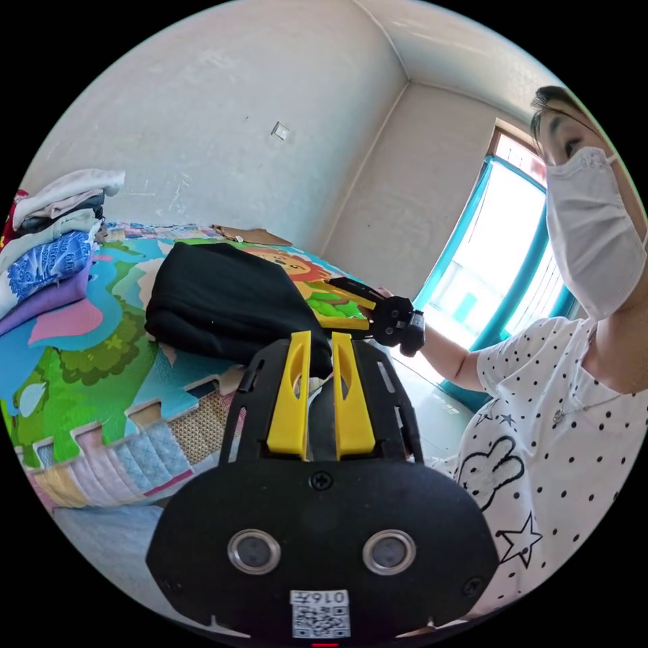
Q1. Where along the depth axis is the point at 164,395, counting from the camera?
a) 9.3 cm
b) 19.0 cm
A1. b

Q2. how far is the point at 251,443 from the point at 403,266 in real life
a) 222.9 cm
b) 120.4 cm
c) 412.9 cm
d) 764.8 cm
A2. a

Q3. From this vantage point, how far off is the point at 198,397?
a) 23.2 cm
b) 3.1 cm
c) 6.1 cm
d) 11.9 cm
A3. a

Q4. Tell me which of the point at 403,266 and the point at 251,443 sits nearer to the lens.
a) the point at 403,266
b) the point at 251,443
A4. b

Q5. does the point at 420,299 sit further than 100 cm away from the lens
a) Yes
b) No
A5. a

